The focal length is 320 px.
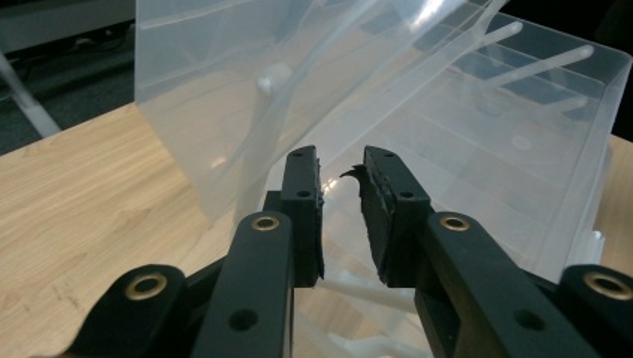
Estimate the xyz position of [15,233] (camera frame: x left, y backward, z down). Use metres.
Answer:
(0.282, -0.302, 0.052)

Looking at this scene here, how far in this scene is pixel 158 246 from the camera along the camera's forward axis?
305 millimetres

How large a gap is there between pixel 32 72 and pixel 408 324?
2050 millimetres

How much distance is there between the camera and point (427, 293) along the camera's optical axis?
0.080 metres

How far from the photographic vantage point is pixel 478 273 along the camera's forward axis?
0.197ft

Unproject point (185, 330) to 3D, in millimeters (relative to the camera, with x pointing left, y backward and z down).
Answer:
(25, -62, 29)

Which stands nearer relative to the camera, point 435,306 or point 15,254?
point 435,306

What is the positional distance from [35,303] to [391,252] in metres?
0.316

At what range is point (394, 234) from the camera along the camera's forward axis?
0.084 meters

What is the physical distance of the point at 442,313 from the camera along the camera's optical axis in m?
0.073

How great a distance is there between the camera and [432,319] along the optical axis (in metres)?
0.073

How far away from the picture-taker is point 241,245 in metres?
0.069

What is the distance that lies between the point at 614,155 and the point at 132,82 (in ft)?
5.909

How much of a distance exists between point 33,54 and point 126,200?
1.893 meters

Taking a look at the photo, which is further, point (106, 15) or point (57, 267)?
point (106, 15)

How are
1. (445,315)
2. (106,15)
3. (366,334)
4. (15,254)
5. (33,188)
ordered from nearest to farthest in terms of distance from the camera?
(445,315) → (366,334) → (15,254) → (33,188) → (106,15)

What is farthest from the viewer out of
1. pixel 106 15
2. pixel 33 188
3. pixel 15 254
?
pixel 106 15

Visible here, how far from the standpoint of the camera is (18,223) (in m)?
0.310

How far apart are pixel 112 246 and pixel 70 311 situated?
6.0 centimetres

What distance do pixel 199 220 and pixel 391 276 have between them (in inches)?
10.93

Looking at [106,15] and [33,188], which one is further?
[106,15]

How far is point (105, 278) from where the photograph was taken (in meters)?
0.280

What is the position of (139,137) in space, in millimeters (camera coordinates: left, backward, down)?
(219, -402, -50)
